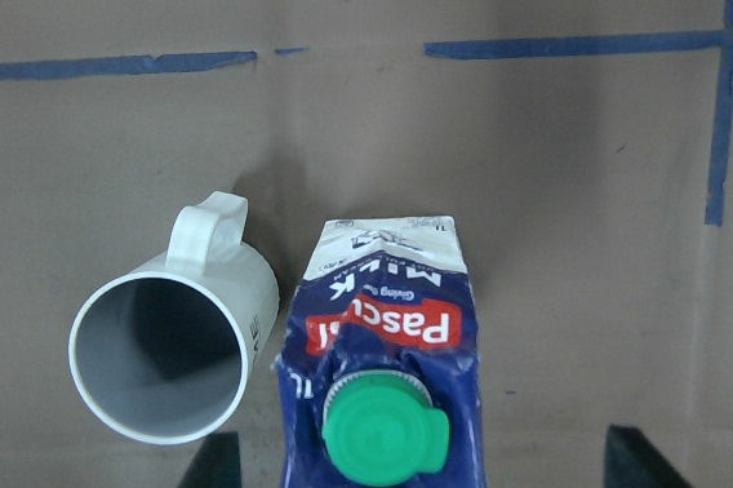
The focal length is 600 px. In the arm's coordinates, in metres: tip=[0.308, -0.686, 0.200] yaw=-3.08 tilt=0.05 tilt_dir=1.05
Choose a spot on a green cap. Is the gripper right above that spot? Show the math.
Green cap: at (385, 433)
Spot straight below the gripper: (417, 430)
Error right in the image ~ -0.009 m
Error up in the image ~ -0.001 m
Image right, in the arm's axes = (cos(yaw), sin(yaw)) = (cos(-3.08), sin(-3.08)) = (-0.998, -0.062)
Image up, in the arm's axes = (-sin(yaw), cos(yaw)) = (0.062, -0.998)
Move = error right * image right + error up * image up = -0.009 * (-0.998, -0.062) + (-0.001) * (0.062, -0.998) = (0.009, 0.002) m
New position = tip + move = (0.308, -0.686) + (0.009, 0.002) = (0.317, -0.684) m
Length of the move = sqrt(0.009**2 + 0.002**2) = 0.009 m
Lined up (within 0.02 m)? 0.009 < 0.02, so yes
